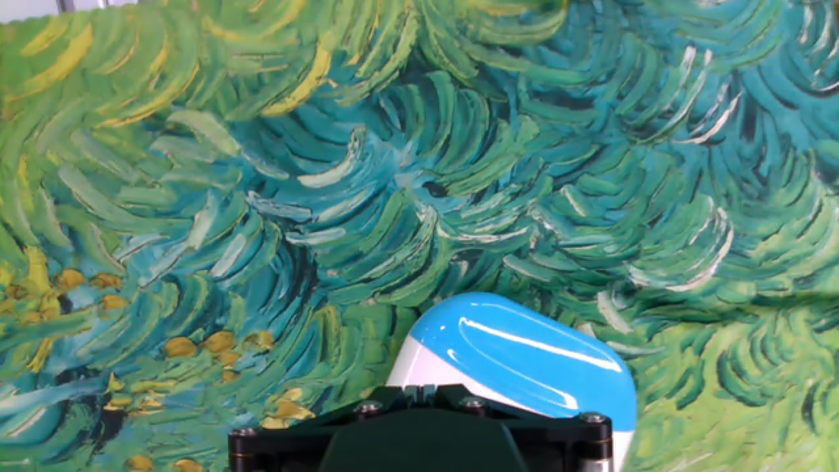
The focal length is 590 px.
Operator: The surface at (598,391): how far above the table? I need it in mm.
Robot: approx. 27 mm
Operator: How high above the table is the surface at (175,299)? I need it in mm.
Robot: approx. 0 mm
